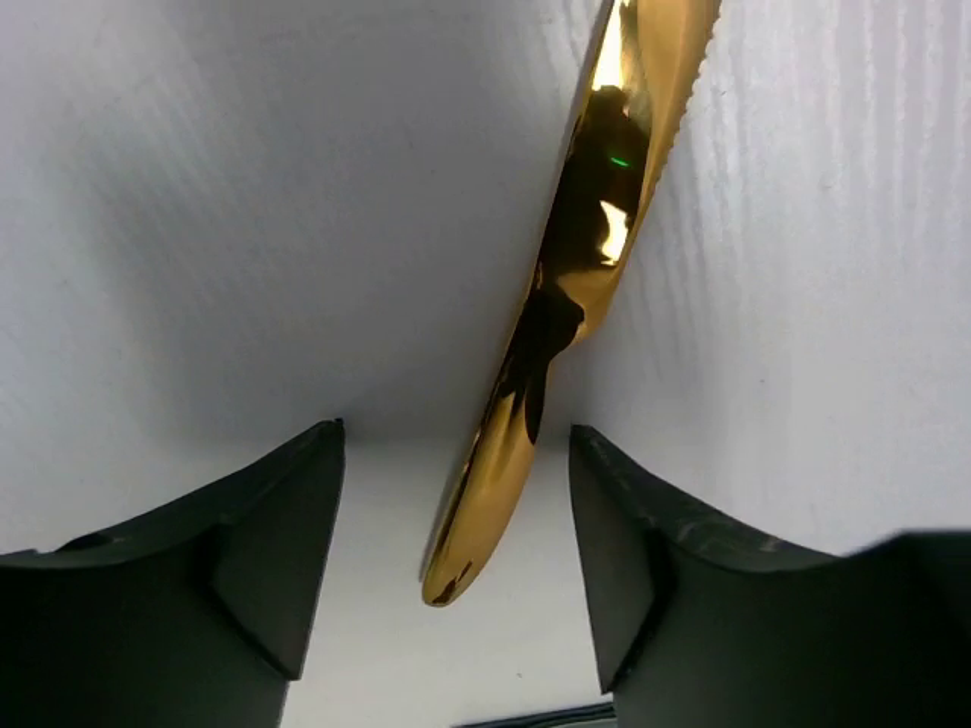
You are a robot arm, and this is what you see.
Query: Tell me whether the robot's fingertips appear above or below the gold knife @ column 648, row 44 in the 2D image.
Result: below
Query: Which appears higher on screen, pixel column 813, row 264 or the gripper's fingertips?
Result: pixel column 813, row 264
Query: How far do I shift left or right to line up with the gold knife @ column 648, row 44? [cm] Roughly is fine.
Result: right: 3
